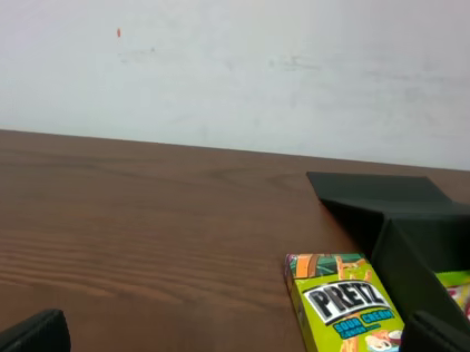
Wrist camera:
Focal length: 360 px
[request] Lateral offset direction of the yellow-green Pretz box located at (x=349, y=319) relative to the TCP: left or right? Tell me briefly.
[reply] Should be right.
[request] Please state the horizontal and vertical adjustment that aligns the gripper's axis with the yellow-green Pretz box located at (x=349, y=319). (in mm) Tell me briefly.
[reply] Move the gripper 90 millimeters right and 130 millimeters down.
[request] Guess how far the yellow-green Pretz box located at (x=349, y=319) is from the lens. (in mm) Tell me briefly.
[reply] 276 millimeters, roughly.
